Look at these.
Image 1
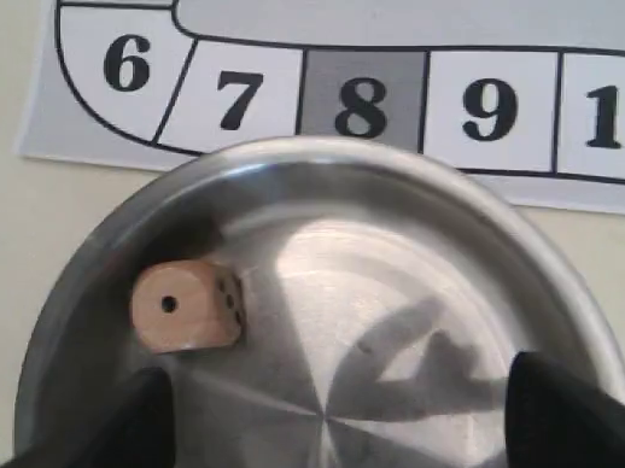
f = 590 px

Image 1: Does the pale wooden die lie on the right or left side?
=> left
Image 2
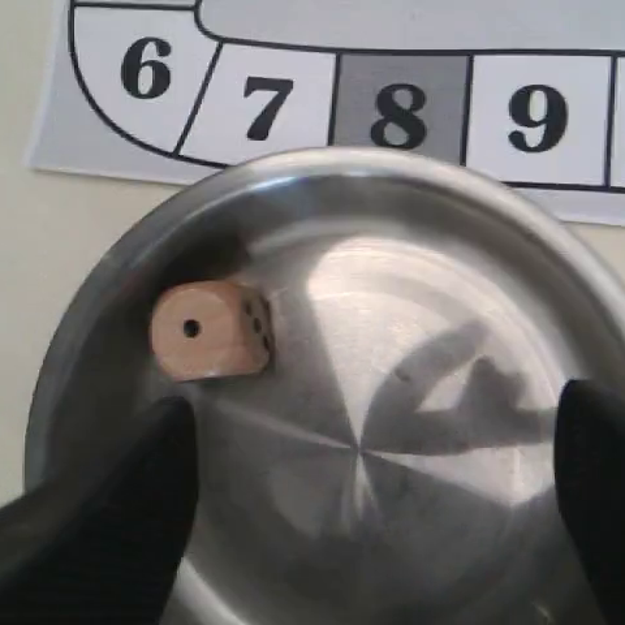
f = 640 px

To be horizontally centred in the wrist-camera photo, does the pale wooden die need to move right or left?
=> right
